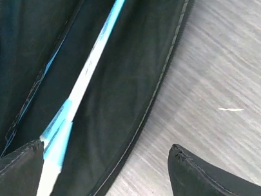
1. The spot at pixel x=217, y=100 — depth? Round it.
0.30 meters
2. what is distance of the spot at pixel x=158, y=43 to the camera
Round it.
0.32 meters
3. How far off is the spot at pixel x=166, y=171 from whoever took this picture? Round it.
0.30 meters
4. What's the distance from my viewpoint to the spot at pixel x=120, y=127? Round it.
0.31 meters
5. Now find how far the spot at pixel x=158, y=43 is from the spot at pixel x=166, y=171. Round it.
0.16 meters
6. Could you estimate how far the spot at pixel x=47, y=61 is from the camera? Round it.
0.31 meters
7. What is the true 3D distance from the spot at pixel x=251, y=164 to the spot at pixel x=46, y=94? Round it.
0.26 meters
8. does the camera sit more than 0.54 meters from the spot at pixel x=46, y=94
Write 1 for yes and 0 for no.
0
